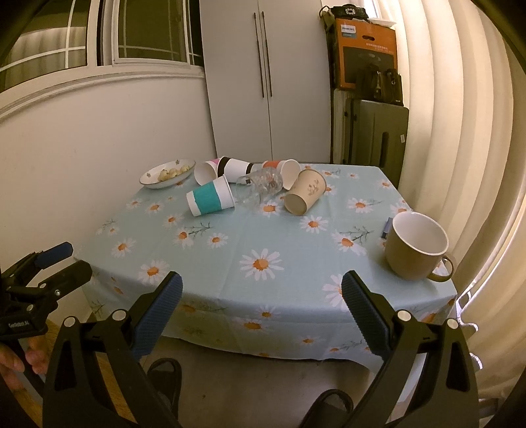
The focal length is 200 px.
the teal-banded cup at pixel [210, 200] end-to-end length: 3.6 inches.
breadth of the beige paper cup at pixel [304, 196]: 2.3 inches.
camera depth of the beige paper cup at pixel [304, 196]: 14.6 inches.
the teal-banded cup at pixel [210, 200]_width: 2.4 inches.
